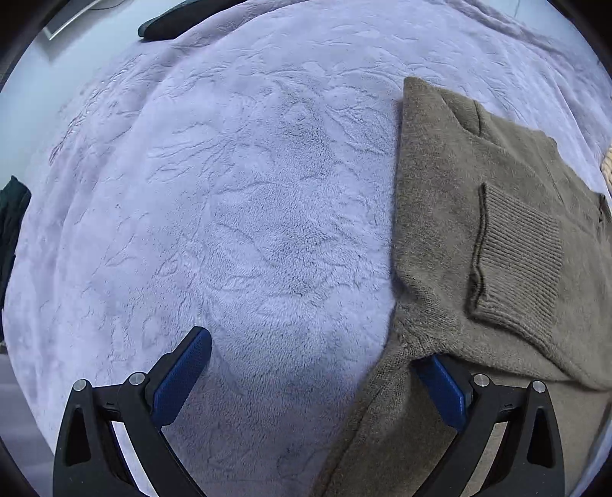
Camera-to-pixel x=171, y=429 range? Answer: 9.8 centimeters
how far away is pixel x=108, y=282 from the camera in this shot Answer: 11.9 centimeters
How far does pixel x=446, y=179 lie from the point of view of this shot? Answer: 11.4 centimeters
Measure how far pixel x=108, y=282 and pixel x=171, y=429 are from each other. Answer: 10.4 centimeters
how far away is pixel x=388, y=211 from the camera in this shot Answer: 12.0 centimeters
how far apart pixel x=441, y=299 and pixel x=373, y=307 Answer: 3.5 centimeters
